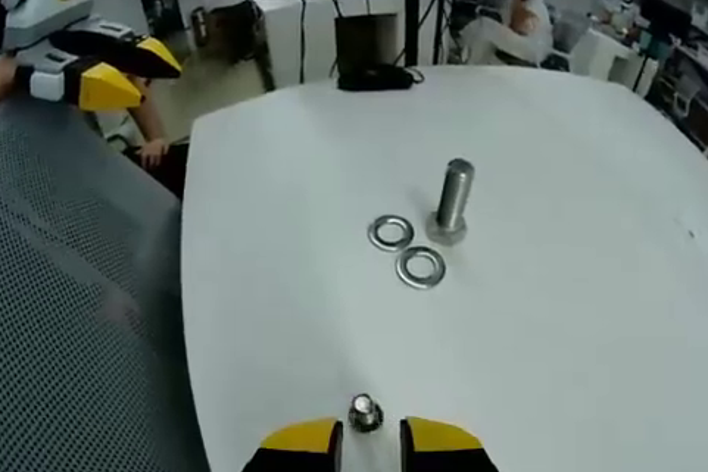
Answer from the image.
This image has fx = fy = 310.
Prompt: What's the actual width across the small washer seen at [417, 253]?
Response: The small washer seen at [417, 253] is roughly 1.5in across.

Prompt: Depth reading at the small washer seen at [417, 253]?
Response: The camera sees the small washer seen at [417, 253] at a depth of 9.3in.

